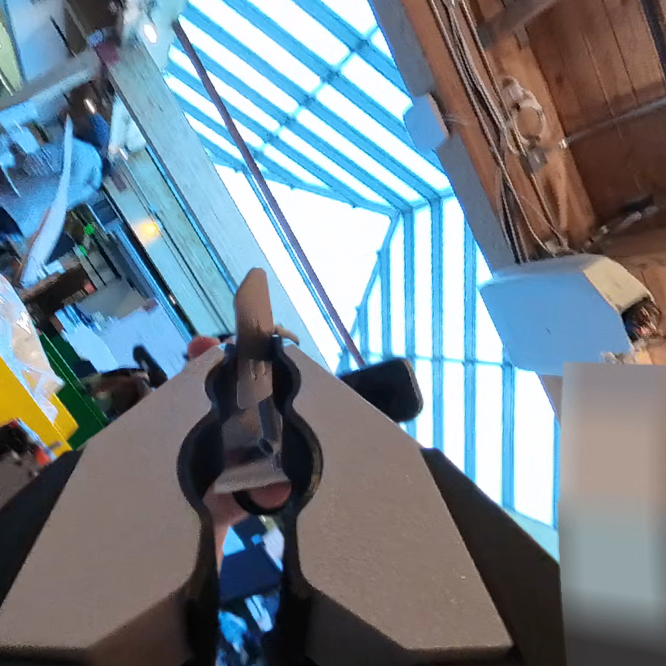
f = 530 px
1. What's the camera depth reading for pixel (515,310)? Measure in feet. Digits only.
9
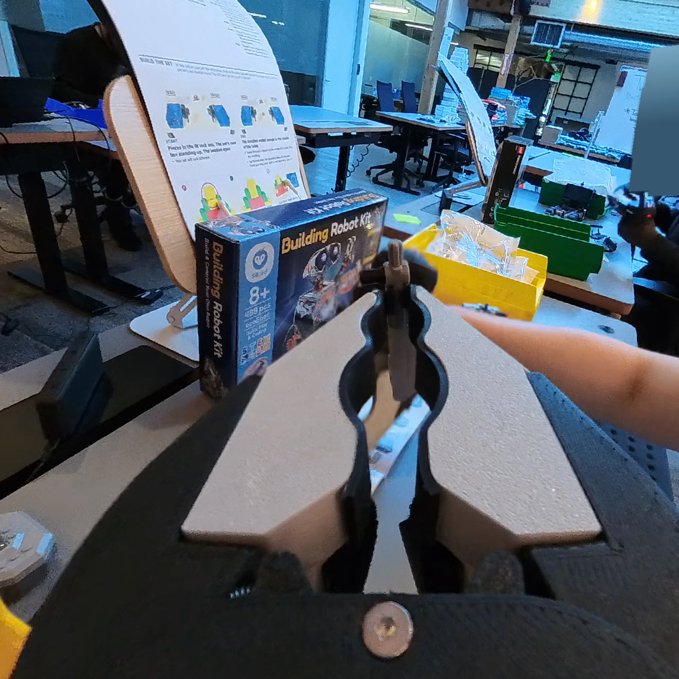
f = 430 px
2. What's the camera depth reading for pixel (104,361)? Measure in feet. Digits only.
2
